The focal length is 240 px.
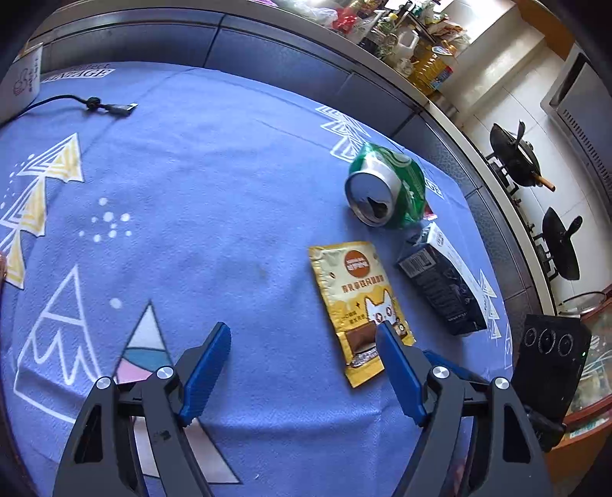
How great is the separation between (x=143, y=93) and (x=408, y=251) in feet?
1.094

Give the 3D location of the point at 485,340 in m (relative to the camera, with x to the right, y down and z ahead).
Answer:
(0.299, 0.128, 0.281)

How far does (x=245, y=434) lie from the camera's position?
0.335 feet

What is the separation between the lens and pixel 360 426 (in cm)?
13.5

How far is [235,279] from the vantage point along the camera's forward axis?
0.139m

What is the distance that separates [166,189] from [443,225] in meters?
0.389

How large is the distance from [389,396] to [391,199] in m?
0.162

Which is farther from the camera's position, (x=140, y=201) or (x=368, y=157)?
(x=368, y=157)

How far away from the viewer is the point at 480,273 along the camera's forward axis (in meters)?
0.357

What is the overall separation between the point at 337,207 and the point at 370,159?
55 millimetres

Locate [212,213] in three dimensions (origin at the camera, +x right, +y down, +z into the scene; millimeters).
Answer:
(-62, -33, 149)

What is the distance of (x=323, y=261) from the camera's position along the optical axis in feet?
0.567

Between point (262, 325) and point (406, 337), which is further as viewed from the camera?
point (406, 337)

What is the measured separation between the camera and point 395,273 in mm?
214

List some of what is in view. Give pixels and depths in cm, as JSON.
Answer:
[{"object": "can", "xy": [386, 189], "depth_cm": 17.6}]

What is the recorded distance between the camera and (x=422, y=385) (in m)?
0.070

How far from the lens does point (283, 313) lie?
0.146 metres

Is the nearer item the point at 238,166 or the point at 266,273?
the point at 266,273
